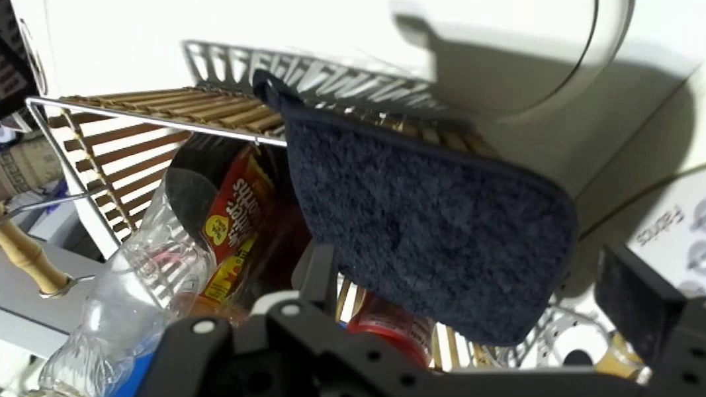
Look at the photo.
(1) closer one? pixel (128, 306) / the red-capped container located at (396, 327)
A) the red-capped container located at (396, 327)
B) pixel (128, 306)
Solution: B
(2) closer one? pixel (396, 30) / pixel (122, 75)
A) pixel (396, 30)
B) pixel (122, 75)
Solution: A
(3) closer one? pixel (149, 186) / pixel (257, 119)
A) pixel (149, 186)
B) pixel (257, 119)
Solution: B
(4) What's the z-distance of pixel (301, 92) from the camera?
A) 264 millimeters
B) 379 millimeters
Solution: B
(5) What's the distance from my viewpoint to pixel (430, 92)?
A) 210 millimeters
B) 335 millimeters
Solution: B
